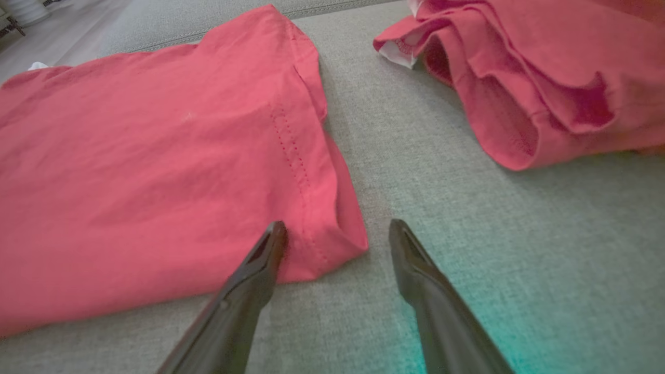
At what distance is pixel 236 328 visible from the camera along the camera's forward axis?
65 millimetres

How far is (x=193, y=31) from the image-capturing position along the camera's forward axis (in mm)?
379

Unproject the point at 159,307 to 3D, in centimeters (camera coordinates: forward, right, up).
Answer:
(9.6, -6.6, -3.8)

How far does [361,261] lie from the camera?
97 mm

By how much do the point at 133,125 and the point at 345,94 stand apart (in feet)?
0.420

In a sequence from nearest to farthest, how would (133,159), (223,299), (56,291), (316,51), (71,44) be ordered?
(223,299) → (56,291) → (133,159) → (316,51) → (71,44)

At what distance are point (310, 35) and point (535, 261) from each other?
0.744ft

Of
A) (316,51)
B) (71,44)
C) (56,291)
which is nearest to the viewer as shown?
(56,291)

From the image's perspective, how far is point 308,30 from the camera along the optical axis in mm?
223

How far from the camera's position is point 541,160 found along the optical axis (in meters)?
0.097

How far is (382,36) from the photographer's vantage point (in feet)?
0.537

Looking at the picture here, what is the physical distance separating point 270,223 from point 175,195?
50mm

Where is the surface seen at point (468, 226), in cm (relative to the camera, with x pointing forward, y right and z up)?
(10.1, 5.4, -0.8)

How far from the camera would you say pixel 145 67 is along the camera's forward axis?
0.667 feet

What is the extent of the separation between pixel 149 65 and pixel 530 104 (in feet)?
0.861

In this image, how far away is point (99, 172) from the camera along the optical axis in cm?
12.7

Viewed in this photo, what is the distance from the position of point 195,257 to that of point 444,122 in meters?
0.133

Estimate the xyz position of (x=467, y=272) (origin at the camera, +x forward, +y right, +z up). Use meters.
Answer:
(0.092, 0.049, -0.024)

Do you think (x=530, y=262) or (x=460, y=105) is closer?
(x=530, y=262)

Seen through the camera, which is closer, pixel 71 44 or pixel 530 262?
pixel 530 262

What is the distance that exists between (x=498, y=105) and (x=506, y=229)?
5.5 cm

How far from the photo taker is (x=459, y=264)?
0.094m

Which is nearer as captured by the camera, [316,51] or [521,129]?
[521,129]
